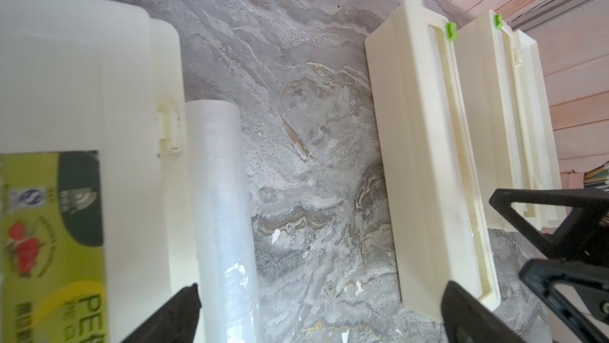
23 cm forward along the gripper axis — would that still leave it short of the plastic wrap roll?
(A) No (B) Yes
(A) No

find the forward offset of the yellow-green label from the fingertips along the approach axis
1 cm

In the gripper's frame, what is the left/right and up/down move toward the yellow-green label?
(A) left: 11 cm / up: 1 cm (B) right: 11 cm / up: 1 cm
(A) left: 11 cm / up: 1 cm

Which way is the plastic wrap roll from the fingertips, left or right, and how far?
(A) left: 7 cm (B) right: 7 cm
(A) left: 7 cm

